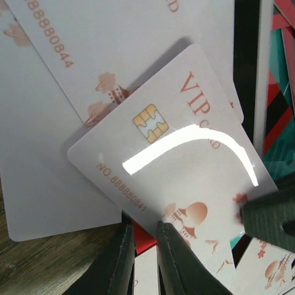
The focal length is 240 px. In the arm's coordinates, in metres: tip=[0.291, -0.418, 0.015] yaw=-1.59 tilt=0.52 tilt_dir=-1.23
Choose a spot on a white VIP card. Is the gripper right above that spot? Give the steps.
White VIP card: at (179, 166)
Spot straight below the gripper: (145, 236)
Gap right in the image ≈ 0.012 m
Gap up in the image ≈ 0.029 m
Image right, in the arm's axes = (cos(yaw), sin(yaw)) = (cos(-1.59), sin(-1.59)) = (-0.019, -1.000)
Image up, in the arm's axes = (-sin(yaw), cos(yaw)) = (1.000, -0.019)
Move = gap right × image right + gap up × image up = 0.012 × (-0.019, -1.000) + 0.029 × (1.000, -0.019) = (0.029, -0.013) m
New position = tip + move = (0.291, -0.418) + (0.029, -0.013) = (0.320, -0.431) m
Distance to move = √(0.029² + (-0.013)²) = 0.032 m
Lined up (within 0.02 m)? 0.032 ≥ 0.02, so no
